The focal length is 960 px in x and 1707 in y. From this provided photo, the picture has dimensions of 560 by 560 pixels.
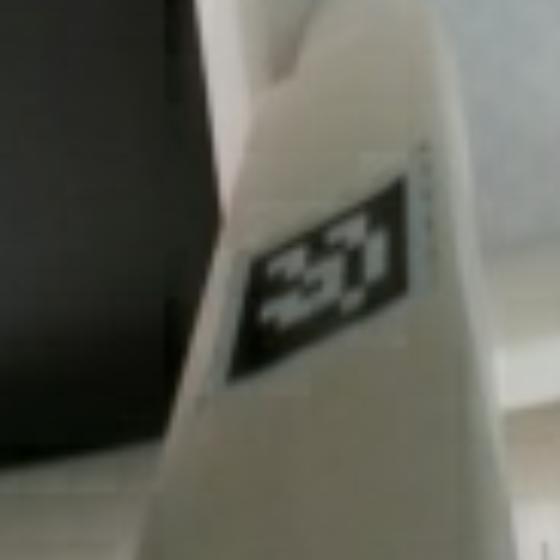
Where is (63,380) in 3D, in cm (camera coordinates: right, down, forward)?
(-4.5, 1.2, 20.9)

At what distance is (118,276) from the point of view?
203mm

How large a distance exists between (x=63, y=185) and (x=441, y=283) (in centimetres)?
12.1

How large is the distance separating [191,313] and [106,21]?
38mm

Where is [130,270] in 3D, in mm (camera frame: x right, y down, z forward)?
(-31, -1, 202)

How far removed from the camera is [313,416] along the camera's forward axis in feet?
0.287

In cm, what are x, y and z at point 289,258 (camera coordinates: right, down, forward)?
(0.1, -0.1, 10.9)

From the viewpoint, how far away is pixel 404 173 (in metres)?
0.102

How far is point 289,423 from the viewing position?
0.088 metres

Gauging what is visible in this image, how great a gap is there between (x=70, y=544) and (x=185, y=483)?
0.373 feet

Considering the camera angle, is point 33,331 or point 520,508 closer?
point 520,508

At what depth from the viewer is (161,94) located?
0.193 metres

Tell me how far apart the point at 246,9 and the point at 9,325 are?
71mm

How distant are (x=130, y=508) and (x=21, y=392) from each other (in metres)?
0.031

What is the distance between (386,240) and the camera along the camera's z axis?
106 millimetres

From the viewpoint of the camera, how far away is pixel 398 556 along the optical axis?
70mm

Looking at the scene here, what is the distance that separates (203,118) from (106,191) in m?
0.022

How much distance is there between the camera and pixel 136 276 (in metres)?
0.202

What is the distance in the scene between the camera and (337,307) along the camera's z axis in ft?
0.328
